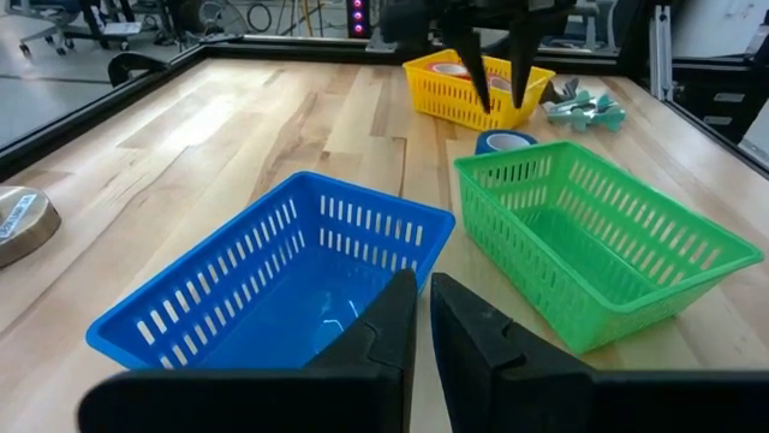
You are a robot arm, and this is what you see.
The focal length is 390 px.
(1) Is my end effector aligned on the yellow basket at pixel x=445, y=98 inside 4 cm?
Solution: nope
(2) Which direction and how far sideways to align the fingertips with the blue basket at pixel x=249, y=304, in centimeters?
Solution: 9.7 cm to the left, roughly.
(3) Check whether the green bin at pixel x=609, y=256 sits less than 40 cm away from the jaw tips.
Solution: yep
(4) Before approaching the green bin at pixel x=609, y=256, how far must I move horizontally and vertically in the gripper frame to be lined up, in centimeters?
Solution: It's 15.8 cm to the right and 7.0 cm down in the gripper's frame.
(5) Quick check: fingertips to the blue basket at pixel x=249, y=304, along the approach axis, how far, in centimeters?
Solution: About 11.3 cm.
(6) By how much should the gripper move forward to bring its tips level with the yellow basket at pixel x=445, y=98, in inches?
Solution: Around 16.3 in forward.
